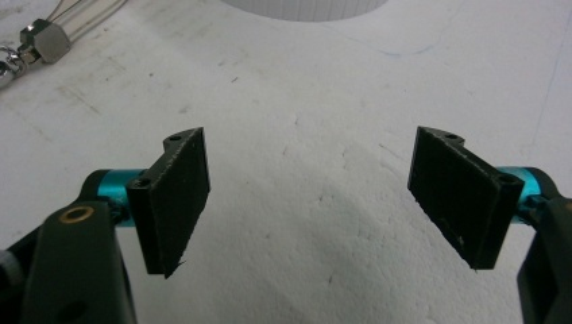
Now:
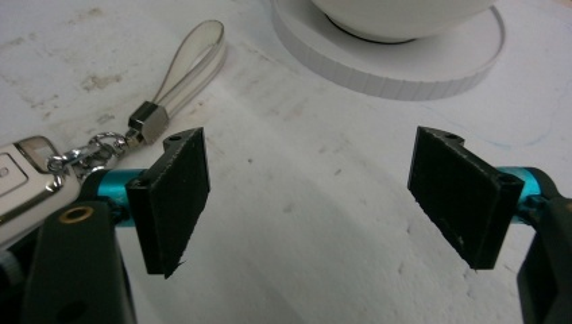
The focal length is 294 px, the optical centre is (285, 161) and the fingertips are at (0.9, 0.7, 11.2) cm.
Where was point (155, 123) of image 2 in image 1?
[53, 43]
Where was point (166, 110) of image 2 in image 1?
[64, 30]
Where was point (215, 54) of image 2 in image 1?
out of view
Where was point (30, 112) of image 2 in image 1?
out of view
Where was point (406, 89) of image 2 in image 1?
[305, 10]
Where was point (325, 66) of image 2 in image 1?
out of view
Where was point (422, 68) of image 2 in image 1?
out of view
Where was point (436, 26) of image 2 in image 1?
out of view
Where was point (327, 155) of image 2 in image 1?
[227, 68]
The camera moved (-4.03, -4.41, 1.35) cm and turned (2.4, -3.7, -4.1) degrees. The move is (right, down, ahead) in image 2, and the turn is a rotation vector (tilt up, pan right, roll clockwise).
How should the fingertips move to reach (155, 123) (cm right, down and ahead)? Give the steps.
Same point in image 1: (53, 43)
Lens distortion: small
Without the rotation = (53, 43) rotated by (-2.4, 3.7, 4.1) degrees = (94, 47)
Parallax in y = 47 - 123 = -76 px
Pixels from centre = 47 - 161 = -114 px
Depth = (focal length * move down - pixels from centre * move ahead) / parallax = (294 * (-4.41) - (-114) * 1.35) / (-76) = (-1296.54 - (-153.9)) / (-76) = -1142.64 / (-76) = 15.0 cm
Right of the camera = (x - centre x) * depth / focal length = (155 - 285) * 15.0 / 294 = -6.6 cm
Down from the camera = (y - centre y) * depth / focal length = (123 - 161) * 15.0 / 294 = -1.9 cm
From the fingertips = (right, down, depth) - fingertips = (-6.6, -1.9, 15.0) - (0.9, 0.7, 11.2) = (-7.5, -2.6, 3.8) cm
Between the fingers? no
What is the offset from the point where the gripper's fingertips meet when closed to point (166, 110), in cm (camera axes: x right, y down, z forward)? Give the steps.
Same point in image 1: (64, 30)
Lens distortion: small
Without the rotation = (64, 30) rotated by (-2.4, 3.7, 4.1) degrees = (105, 36)
Parallax in y = 36 - 110 = -74 px
Pixels from centre = 36 - 161 = -125 px
Depth = (focal length * move down - pixels from centre * move ahead) / parallax = (294 * (-4.41) - (-125) * 1.35) / (-74) = (-1296.54 - (-168.75)) / (-74) = -1127.79 / (-74) = 15.2 cm
Right of the camera = (x - centre x) * depth / focal length = (166 - 285) * 15.2 / 294 = -6.2 cm
Down from the camera = (y - centre y) * depth / focal length = (110 - 161) * 15.2 / 294 = -2.6 cm
From the fingertips = (right, down, depth) - fingertips = (-6.2, -2.6, 15.2) - (0.9, 0.7, 11.2) = (-7.1, -3.3, 4.0) cm
Between the fingers? no
